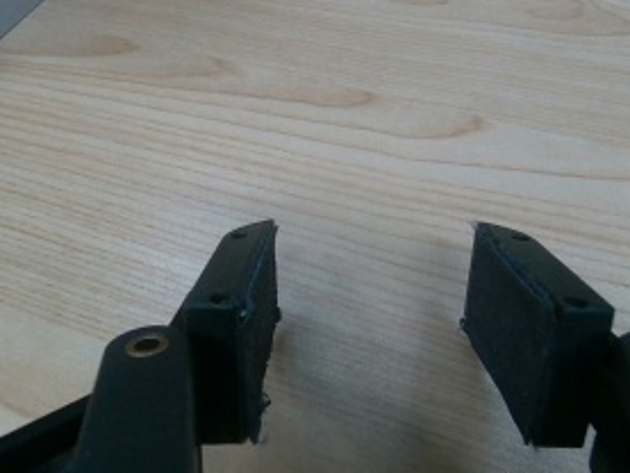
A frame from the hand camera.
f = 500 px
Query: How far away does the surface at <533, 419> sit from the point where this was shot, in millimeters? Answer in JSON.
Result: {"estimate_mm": 73}
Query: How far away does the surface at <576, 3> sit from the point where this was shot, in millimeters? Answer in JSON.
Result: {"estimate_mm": 176}
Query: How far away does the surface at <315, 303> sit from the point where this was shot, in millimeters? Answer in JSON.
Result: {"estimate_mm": 116}
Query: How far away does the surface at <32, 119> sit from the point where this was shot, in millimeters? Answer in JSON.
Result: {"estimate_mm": 150}
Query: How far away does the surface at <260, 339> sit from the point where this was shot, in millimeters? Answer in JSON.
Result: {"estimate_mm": 81}
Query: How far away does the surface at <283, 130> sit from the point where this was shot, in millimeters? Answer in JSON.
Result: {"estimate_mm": 146}
